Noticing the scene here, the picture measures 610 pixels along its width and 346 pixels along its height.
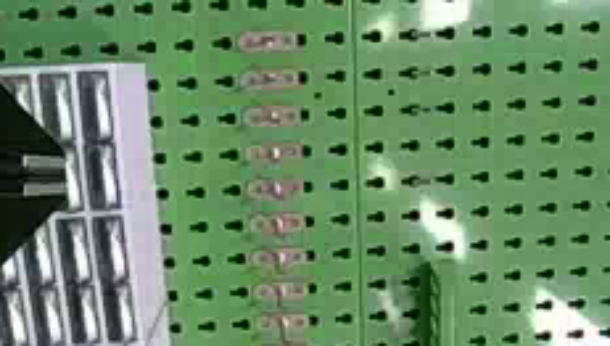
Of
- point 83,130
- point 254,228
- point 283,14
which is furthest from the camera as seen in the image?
point 254,228

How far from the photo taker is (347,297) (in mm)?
826

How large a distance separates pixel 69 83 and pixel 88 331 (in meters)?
0.28

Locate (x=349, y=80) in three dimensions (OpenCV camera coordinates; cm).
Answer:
(6.0, -12.4, 76.9)

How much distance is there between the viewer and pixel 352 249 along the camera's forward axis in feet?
2.67

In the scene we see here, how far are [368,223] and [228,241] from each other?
0.20m

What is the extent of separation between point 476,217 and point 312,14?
36.4 cm

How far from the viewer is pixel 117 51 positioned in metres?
0.75

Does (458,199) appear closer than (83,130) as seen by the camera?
No

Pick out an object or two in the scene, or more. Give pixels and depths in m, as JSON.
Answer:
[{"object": "little green rack", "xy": [444, 326], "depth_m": 0.774}]

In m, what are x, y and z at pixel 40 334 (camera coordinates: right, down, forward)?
(-0.308, 0.188, 0.654)

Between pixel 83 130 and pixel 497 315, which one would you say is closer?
pixel 83 130

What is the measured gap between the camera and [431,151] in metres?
0.79

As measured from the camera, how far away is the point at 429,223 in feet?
2.67

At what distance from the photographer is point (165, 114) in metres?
0.76

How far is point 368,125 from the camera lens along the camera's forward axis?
0.78 metres

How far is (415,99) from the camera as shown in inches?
30.67

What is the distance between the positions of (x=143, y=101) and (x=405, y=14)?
1.183 feet
